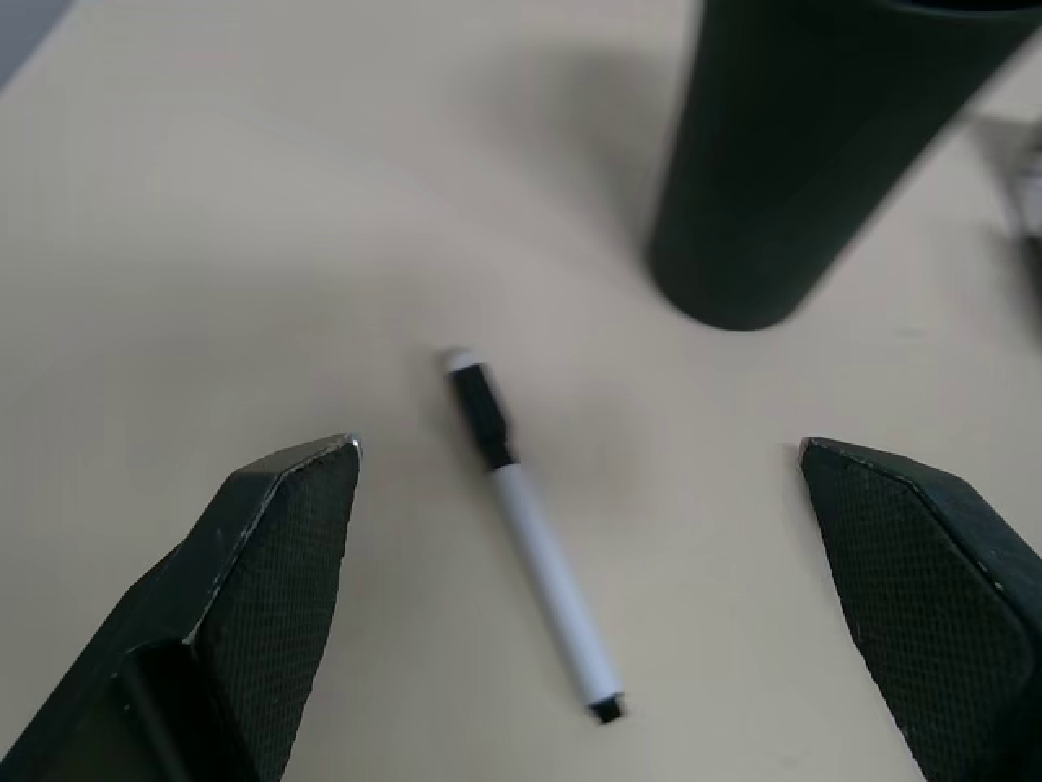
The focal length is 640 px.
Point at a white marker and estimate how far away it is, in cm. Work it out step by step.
Position in the image: (583, 650)
Edge pixels: (454, 353), (614, 718)
Span in pixels = √((614 - 454)² + (718 - 353)²) = 399 px
True span ≈ 11.2 cm
Depth = focal length × true span / span in pixels = 640 × 11.2 / 399 = 18.0 cm
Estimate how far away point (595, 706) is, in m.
0.158
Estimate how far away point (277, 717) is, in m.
0.068
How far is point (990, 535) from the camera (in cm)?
6.6
